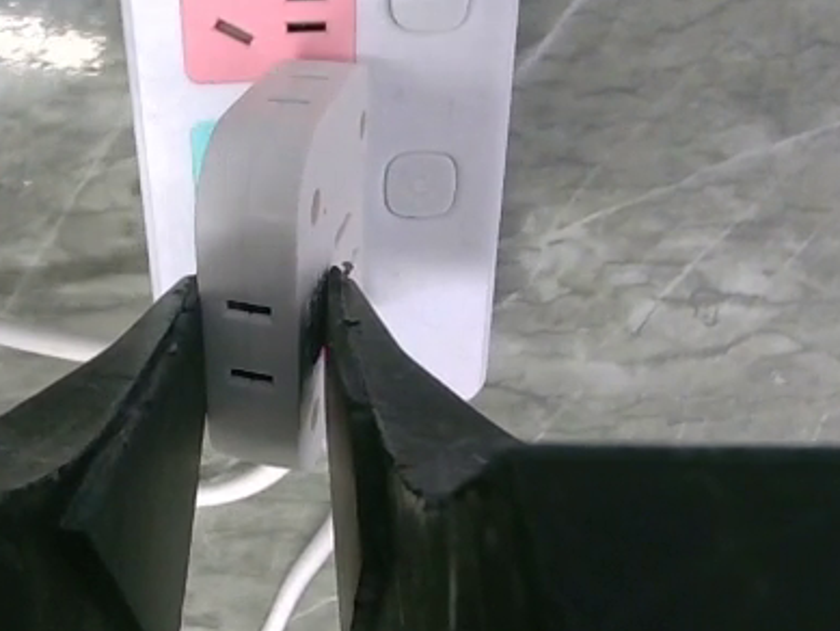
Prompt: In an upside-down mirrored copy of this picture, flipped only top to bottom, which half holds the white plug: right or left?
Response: left

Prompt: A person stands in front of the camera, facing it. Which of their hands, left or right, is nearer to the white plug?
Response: right

